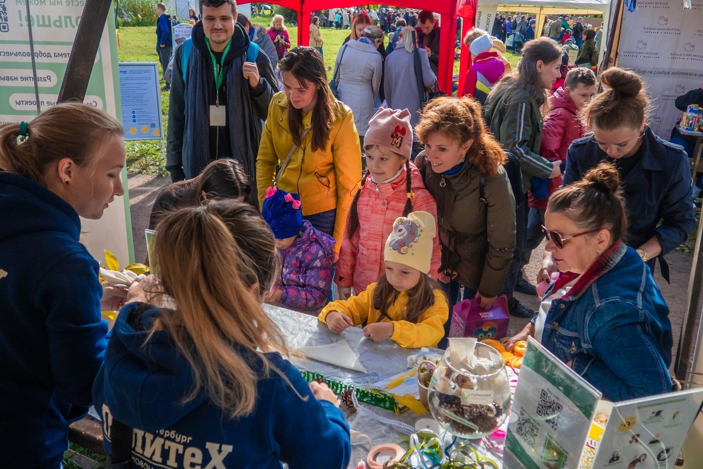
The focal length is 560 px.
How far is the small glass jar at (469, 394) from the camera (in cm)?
144.3
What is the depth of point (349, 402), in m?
1.78
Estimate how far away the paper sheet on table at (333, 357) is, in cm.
205.1
